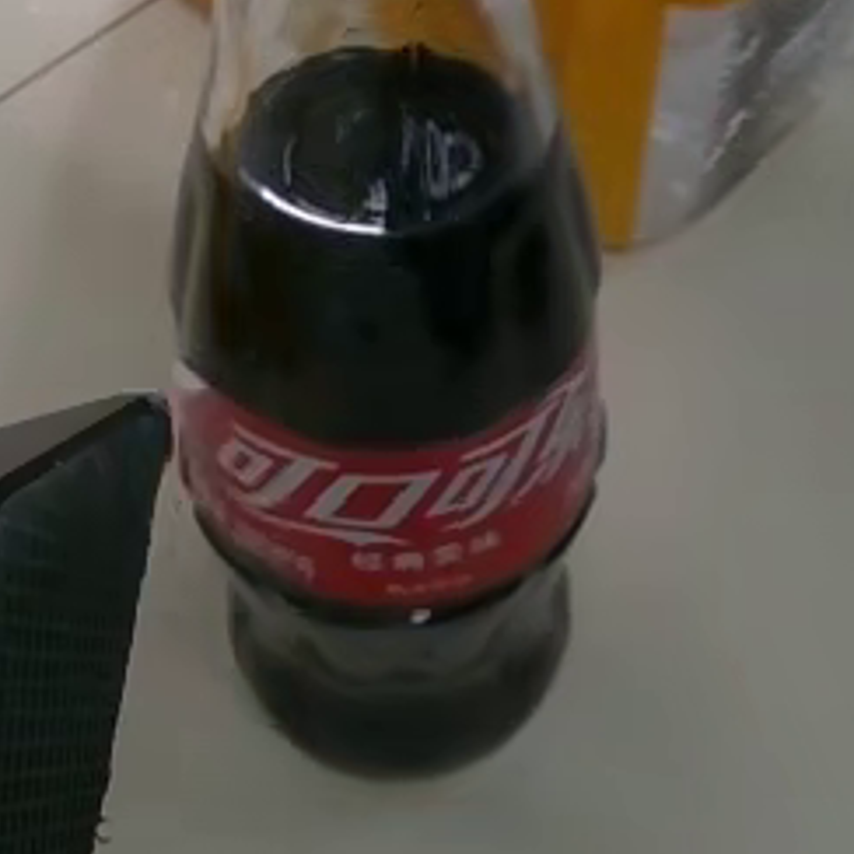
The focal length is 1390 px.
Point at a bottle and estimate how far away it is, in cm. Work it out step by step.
Pixel: (386, 253)
Edge pixels: (181, 204), (583, 193)
Size in the image = √((583 − 181)² + (204 − 193)²) = 402 px
Physical size ≈ 4.4 cm
Depth = focal length × physical size / size in the image = 1390 × 4.4 / 402 = 15.2 cm
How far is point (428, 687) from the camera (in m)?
0.201
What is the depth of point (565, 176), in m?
0.153
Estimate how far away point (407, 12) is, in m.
0.130
